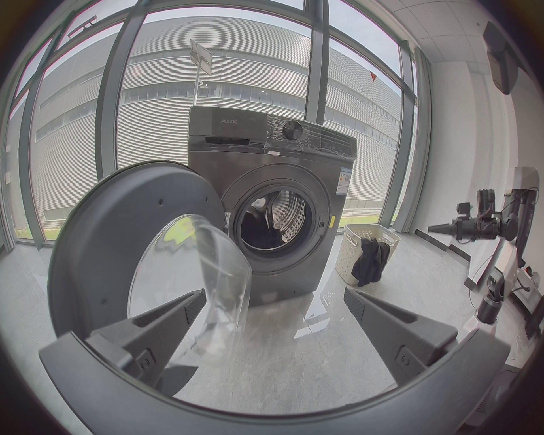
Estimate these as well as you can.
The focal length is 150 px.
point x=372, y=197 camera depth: 1632 mm
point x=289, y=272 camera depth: 642 mm
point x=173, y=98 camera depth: 684 mm
